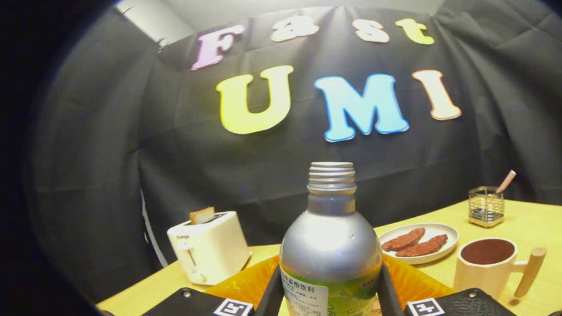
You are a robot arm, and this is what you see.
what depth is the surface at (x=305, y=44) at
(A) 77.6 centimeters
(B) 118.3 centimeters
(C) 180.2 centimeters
A
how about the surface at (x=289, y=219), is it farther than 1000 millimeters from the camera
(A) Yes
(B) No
B
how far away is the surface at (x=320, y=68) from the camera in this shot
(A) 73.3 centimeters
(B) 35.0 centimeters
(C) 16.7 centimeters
A
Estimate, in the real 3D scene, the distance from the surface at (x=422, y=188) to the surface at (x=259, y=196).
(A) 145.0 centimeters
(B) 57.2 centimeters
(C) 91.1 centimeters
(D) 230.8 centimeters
B
